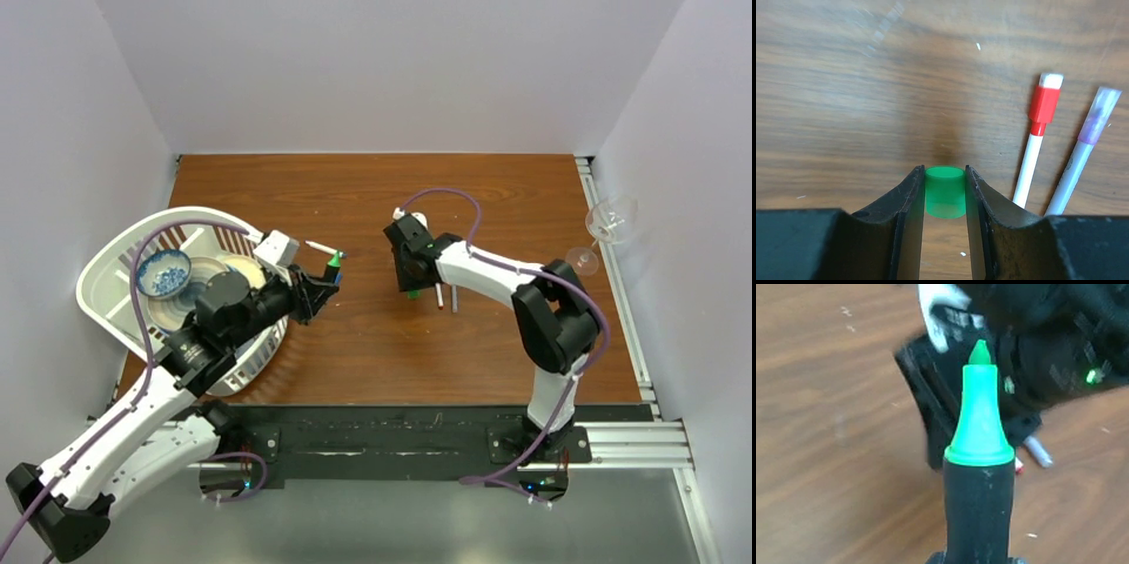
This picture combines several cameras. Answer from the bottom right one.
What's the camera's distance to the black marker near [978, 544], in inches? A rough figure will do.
5 in
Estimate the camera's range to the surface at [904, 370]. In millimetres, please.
359 mm
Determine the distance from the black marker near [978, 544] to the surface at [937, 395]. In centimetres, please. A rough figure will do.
23 cm
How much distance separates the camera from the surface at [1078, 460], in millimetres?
509 mm
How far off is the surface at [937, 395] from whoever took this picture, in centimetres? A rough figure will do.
34 cm
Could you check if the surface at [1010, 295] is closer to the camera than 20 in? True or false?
true
